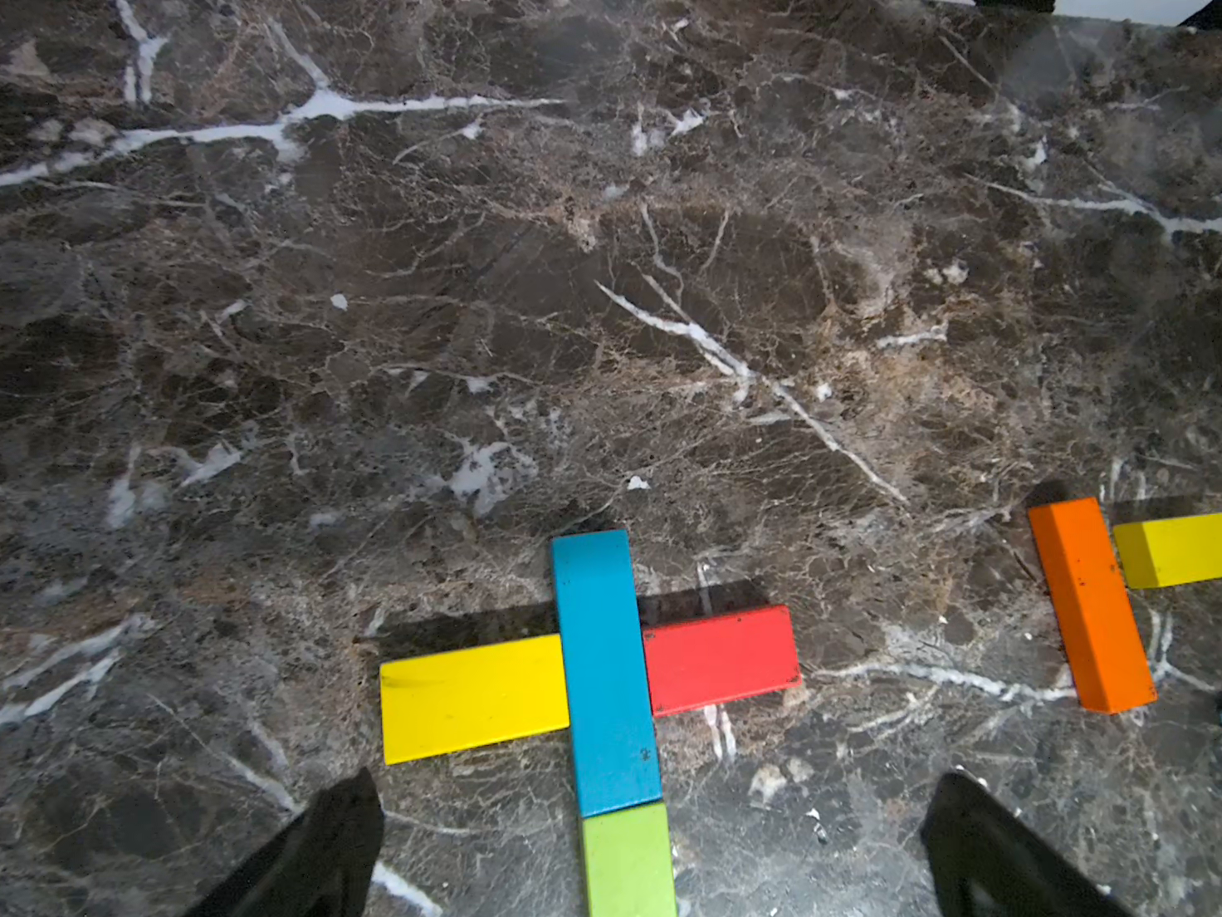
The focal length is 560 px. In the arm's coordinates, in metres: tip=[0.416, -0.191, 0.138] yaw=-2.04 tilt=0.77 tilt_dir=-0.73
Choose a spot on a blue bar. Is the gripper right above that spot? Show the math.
Blue bar: pixel (603, 641)
Where the gripper would land: (570, 723)
Error right in the image ≈ 0.011 m
Error up in the image ≈ 0.026 m
Image right, in the arm's axes = (cos(yaw), sin(yaw)) = (cos(-2.04), sin(-2.04)) = (-0.452, -0.892)
Image up, in the arm's axes = (-sin(yaw), cos(yaw)) = (0.892, -0.452)
Move = error right × image right + error up × image up = 0.011 × (-0.452, -0.892) + 0.026 × (0.892, -0.452) = (0.018, -0.022) m
Target = tip + move = (0.416, -0.191) + (0.018, -0.022) = (0.434, -0.213) m
Distance to move = √(0.018² + (-0.022)²) = 0.028 m
Lined up (within 0.02 m)? 0.028 ≥ 0.02, so no
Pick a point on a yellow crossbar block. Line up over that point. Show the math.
Yellow crossbar block: pixel (459, 700)
Where the gripper would land: (570, 723)
Error right in the image ≈ -0.037 m
Error up in the image ≈ 0.008 m
Image right, in the arm's axes = (cos(yaw), sin(yaw)) = (cos(-2.04), sin(-2.04)) = (-0.452, -0.892)
Image up, in the arm's axes = (-sin(yaw), cos(yaw)) = (0.892, -0.452)
Move = error right × image right + error up × image up = -0.037 × (-0.452, -0.892) + 0.008 × (0.892, -0.452) = (0.024, 0.029) m
Target = tip + move = (0.416, -0.191) + (0.024, 0.029) = (0.440, -0.162) m
Distance to move = √(0.024² + 0.029²) = 0.038 m
Lined up before the move (within 0.02 m)? 0.038 ≥ 0.02, so no
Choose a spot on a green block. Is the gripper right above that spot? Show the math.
Green block: pixel (625, 839)
Where the gripper would land: (570, 723)
Error right in the image ≈ 0.020 m
Error up in the image ≈ -0.035 m
Image right, in the arm's axes = (cos(yaw), sin(yaw)) = (cos(-2.04), sin(-2.04)) = (-0.452, -0.892)
Image up, in the arm's axes = (-sin(yaw), cos(yaw)) = (0.892, -0.452)
Move = error right × image right + error up × image up = 0.020 × (-0.452, -0.892) + (-0.035) × (0.892, -0.452) = (-0.040, -0.002) m
Target = tip + move = (0.416, -0.191) + (-0.040, -0.002) = (0.376, -0.193) m
Distance to move = √((-0.040)² + (-0.002)²) = 0.040 m
Lined up (within 0.02 m)? 0.040 ≥ 0.02, so no
